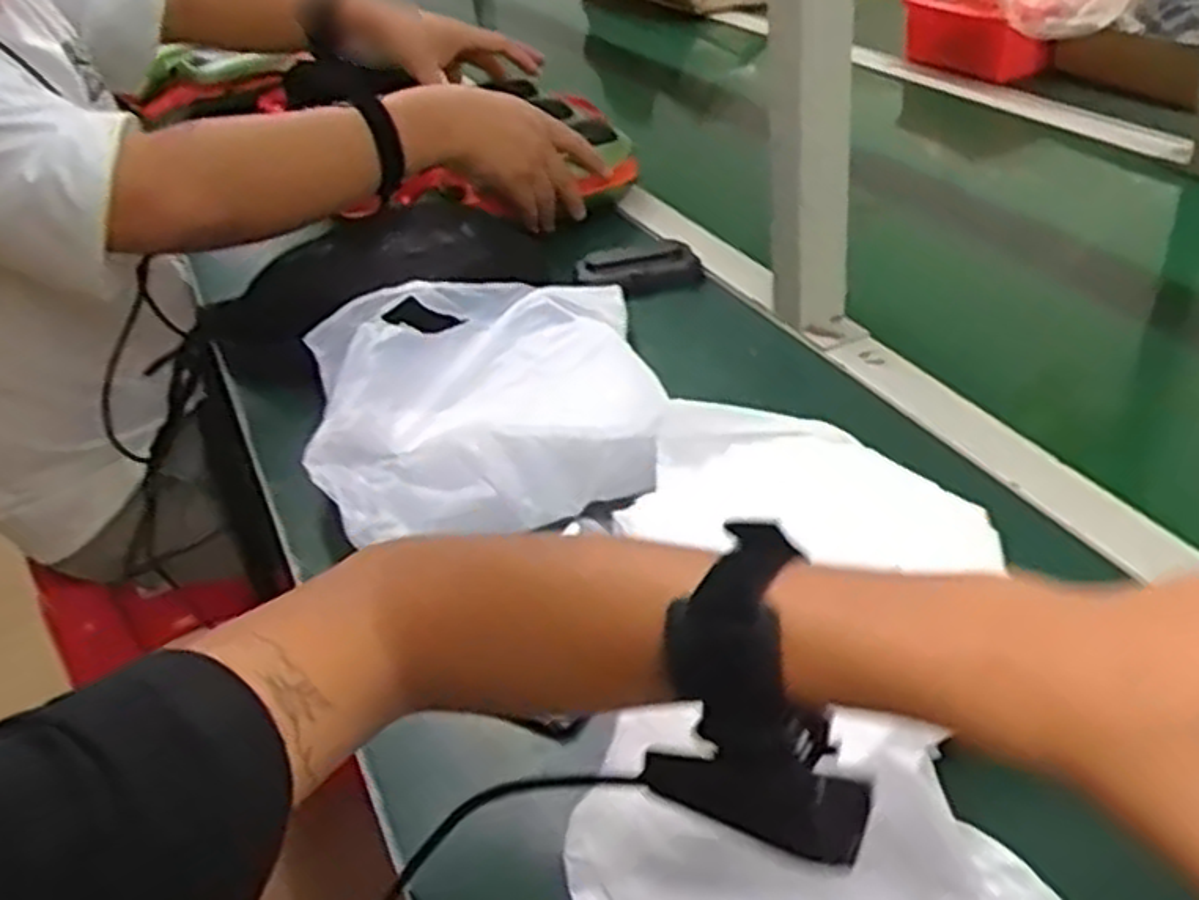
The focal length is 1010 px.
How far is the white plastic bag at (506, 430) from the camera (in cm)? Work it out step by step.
Edges: (323, 410), (665, 410)
Real size ≈ 23.1 cm
Size in the image = 665 − 323 = 342 px
Distance from the camera = focal length × real size / size in the image = 1010 × 23.1 / 342 = 68.2 cm
